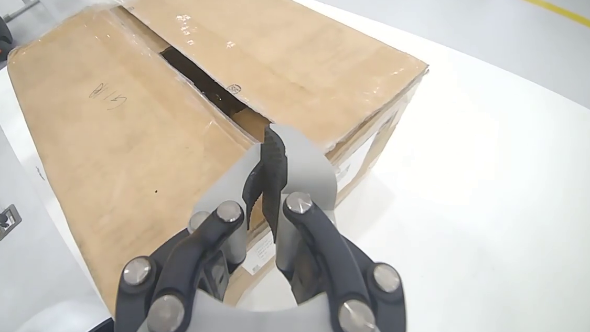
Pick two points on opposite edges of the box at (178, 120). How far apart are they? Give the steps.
Real size ≈ 24.4 cm
Edge pixels: (50, 183), (359, 33)
Size in the image = √((359 − 50)² + (183 − 33)²) = 343 px
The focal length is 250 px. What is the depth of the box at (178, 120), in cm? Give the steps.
Distance from the camera = focal length × real size / size in the image = 250 × 24.4 / 343 = 17.8 cm
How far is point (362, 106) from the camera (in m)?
0.16
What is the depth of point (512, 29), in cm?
124.6
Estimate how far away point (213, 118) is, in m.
0.17
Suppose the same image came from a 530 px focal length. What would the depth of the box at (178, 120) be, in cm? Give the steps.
Distance from the camera = focal length × real size / size in the image = 530 × 24.4 / 343 = 37.7 cm
